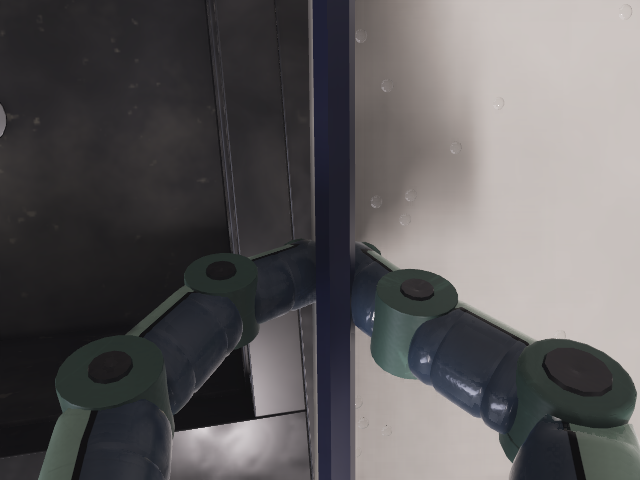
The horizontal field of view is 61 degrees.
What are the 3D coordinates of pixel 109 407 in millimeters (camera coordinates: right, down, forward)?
(-22, 17, 56)

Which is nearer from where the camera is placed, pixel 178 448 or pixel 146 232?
pixel 178 448

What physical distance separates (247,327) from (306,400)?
0.812 ft

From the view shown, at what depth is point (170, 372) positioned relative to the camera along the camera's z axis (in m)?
0.06

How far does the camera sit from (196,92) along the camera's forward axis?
1.524 feet

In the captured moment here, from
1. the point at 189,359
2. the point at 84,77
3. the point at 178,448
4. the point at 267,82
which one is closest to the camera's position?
the point at 189,359

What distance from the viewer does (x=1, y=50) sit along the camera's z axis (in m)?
0.43

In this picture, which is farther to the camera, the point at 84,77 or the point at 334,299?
the point at 84,77

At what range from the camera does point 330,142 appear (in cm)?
7.5

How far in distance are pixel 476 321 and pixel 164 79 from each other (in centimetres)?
44.2

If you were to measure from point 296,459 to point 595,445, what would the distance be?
11.43 inches

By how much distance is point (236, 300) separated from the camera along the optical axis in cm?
7.6

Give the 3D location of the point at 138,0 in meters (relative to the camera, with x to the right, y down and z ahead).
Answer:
(-0.149, -0.196, 0.444)

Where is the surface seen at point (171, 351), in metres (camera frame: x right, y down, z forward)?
(-0.018, 0.013, 0.065)

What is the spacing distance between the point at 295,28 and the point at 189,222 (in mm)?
246

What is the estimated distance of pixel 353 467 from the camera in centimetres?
8.5

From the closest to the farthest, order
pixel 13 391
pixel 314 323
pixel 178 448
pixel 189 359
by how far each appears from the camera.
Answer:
pixel 189 359 < pixel 314 323 < pixel 178 448 < pixel 13 391

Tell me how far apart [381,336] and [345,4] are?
46 mm

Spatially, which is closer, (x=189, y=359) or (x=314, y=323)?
(x=189, y=359)

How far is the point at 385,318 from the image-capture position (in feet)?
0.24

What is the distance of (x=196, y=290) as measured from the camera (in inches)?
2.96

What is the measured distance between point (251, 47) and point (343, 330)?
22.9cm

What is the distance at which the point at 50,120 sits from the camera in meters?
0.45
